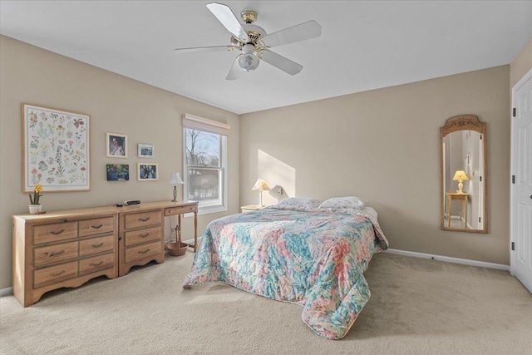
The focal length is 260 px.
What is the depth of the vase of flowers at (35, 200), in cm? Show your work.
Opposite edges: (36, 184), (34, 214)
Real span ≈ 29.8 cm
Span in the image = √((36 − 34)² + (214 − 184)²) = 30 px
Depth = focal length × real span ÷ span in the image = 260 × 29.8 ÷ 30 = 258.3 cm
